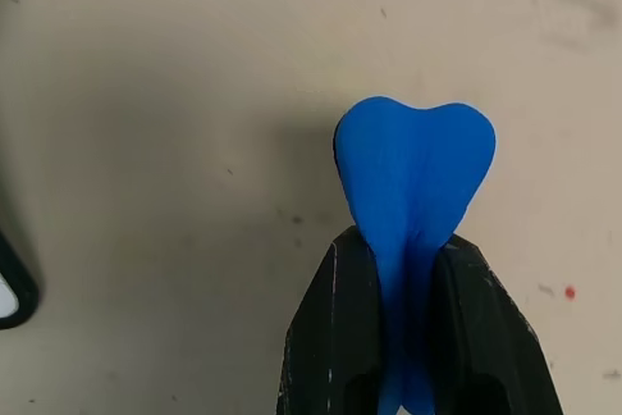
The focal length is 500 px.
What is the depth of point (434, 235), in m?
0.107
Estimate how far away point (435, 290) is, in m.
0.105
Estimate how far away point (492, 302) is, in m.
0.093
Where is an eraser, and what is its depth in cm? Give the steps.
Position in the image: (415, 179)
Edge pixels: (415, 108), (415, 414)
Apparent span = 414 - 108 = 306 px
Real span: about 6.8 cm
Depth = focal length * real span / apparent span = 500 * 6.8 / 306 = 11.1 cm
